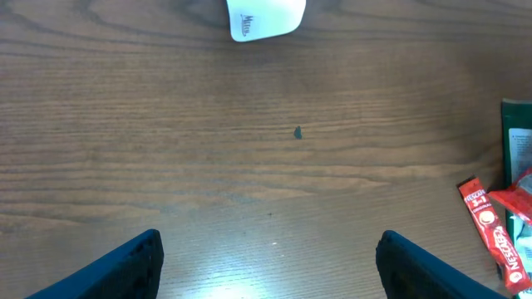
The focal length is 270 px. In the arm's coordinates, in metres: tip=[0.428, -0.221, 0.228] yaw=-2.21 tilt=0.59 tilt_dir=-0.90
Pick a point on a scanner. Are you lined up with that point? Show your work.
Scanner: at (266, 19)
Where the gripper would land: (233, 198)
Gap right in the picture ≈ 0.028 m
Gap up in the picture ≈ 0.203 m
Picture right, in the arm's axes = (cos(yaw), sin(yaw)) = (cos(-2.21), sin(-2.21)) = (-0.597, -0.803)
Picture up, in the arm's axes = (-sin(yaw), cos(yaw)) = (0.803, -0.597)
Move = gap right × picture right + gap up × picture up = 0.028 × (-0.597, -0.803) + 0.203 × (0.803, -0.597) = (0.146, -0.144) m
Target = tip + move = (0.428, -0.221) + (0.146, -0.144) = (0.574, -0.365) m
Length of the move = √(0.146² + (-0.144)²) = 0.205 m
Lined up (within 0.02 m)? 0.205 ≥ 0.02, so no
